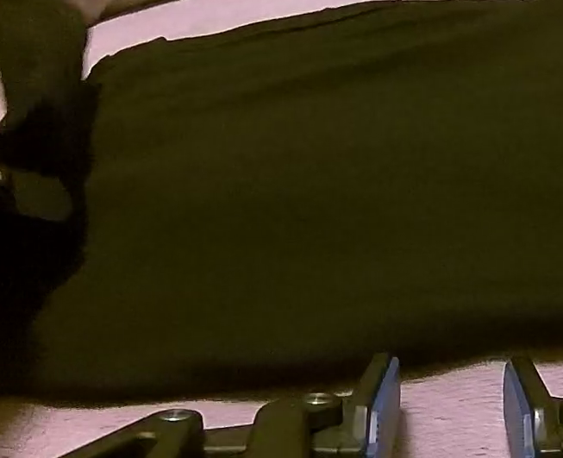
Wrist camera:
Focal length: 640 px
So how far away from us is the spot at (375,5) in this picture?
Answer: 37.4 cm.
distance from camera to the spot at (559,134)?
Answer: 22.7 cm.
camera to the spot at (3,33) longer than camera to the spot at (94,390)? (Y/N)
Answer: Y.
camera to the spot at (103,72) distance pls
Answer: 41.2 cm.
